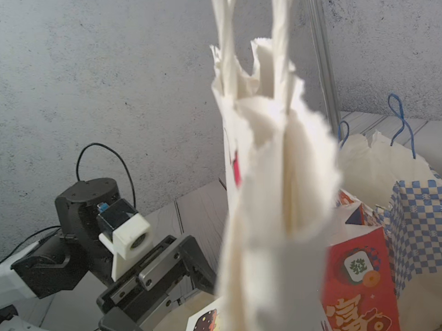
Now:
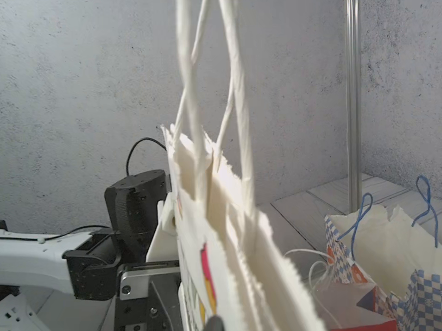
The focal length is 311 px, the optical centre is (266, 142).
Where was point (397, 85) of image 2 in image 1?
[360, 14]
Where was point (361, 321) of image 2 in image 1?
[351, 234]
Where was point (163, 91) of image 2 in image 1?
[125, 65]
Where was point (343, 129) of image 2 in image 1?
[315, 71]
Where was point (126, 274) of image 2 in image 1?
moved
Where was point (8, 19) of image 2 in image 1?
out of view
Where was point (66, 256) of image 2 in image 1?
moved
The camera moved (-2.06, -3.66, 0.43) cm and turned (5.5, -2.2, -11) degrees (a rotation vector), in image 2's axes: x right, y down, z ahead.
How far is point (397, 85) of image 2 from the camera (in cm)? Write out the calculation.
Match in image 1: (360, 14)
Lens distortion: small, but non-square pixels can throw off triangulation
Depth ≈ 79.5 cm
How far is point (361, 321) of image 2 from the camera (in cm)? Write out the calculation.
Match in image 1: (351, 234)
Lens distortion: small, but non-square pixels can throw off triangulation
Depth ≈ 40.6 cm
